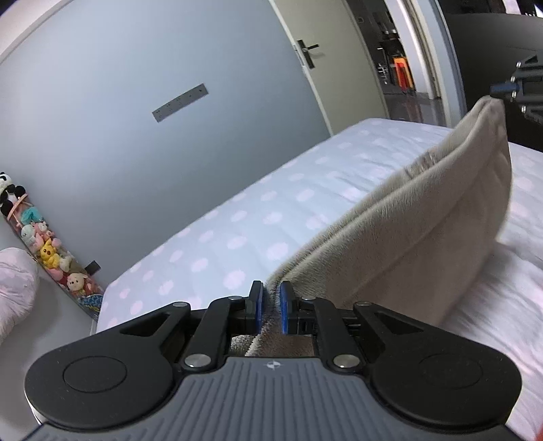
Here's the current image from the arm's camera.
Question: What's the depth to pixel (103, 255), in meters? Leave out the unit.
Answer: 1.67

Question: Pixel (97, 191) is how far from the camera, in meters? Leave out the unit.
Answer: 1.49

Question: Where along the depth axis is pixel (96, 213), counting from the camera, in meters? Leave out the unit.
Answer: 1.54

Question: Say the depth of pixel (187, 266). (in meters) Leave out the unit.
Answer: 0.87

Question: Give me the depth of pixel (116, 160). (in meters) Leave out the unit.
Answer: 1.48

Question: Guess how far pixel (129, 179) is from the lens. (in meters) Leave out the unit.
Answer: 1.57

